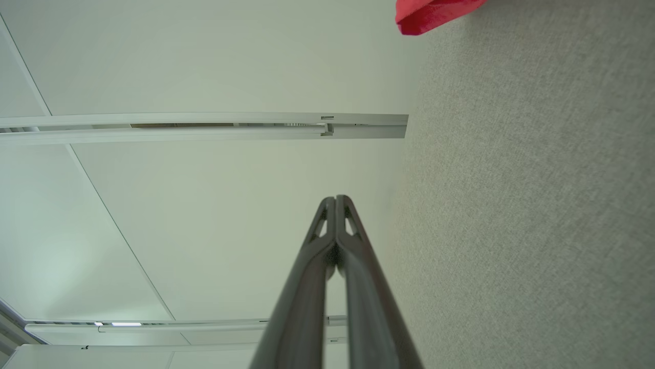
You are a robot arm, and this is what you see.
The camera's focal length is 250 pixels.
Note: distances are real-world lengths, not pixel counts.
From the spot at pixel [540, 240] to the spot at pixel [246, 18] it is 0.671m.
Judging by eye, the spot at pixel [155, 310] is 1.298m from the camera.
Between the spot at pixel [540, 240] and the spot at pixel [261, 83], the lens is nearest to the spot at pixel [540, 240].
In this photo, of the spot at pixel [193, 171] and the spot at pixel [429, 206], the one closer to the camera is the spot at pixel [429, 206].
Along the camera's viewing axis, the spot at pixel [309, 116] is 0.707m out.
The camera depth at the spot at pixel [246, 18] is 0.572m.
